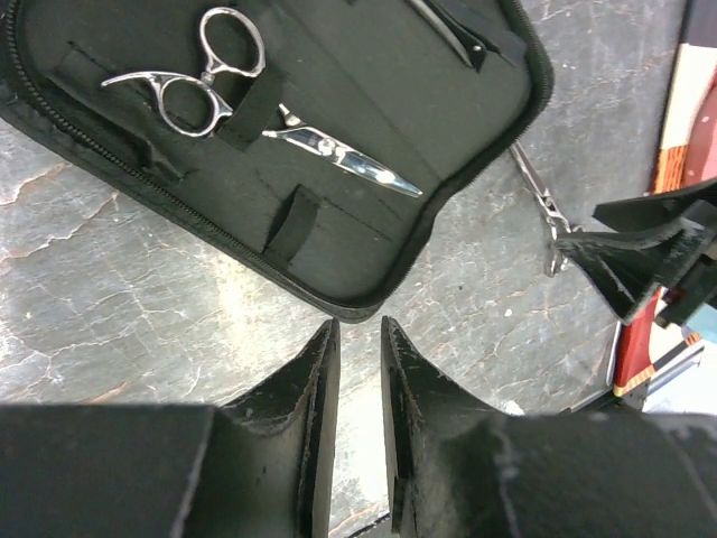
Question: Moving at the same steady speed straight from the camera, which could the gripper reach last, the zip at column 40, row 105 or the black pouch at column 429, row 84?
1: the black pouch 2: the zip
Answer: 1

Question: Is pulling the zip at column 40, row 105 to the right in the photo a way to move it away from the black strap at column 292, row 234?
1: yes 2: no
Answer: 2

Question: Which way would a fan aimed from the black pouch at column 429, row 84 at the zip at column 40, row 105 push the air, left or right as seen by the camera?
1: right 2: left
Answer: 2

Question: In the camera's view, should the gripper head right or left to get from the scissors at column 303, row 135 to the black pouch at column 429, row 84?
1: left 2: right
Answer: 2

